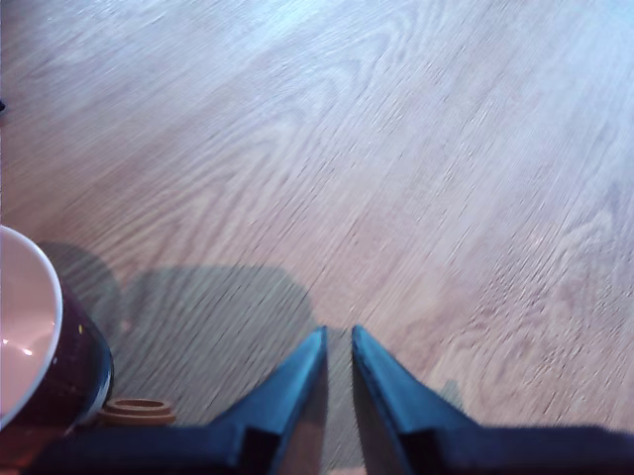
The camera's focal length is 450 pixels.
Between the point at (89, 105) and the point at (242, 313), the greater distance from the camera belongs to the point at (89, 105).
The difference in camera distance, the point at (272, 120) minus the point at (371, 406), is 20.5 cm.
The picture puts the point at (240, 364) at a depth of 22.1 cm.
From the viewpoint of this photo, the point at (225, 47) is 32.9 cm away.
The estimated depth of the point at (140, 400) from the camera is 20.6 cm.
The real-world distance between the point at (272, 120) and the point at (371, 406) is approximately 23.8 cm.
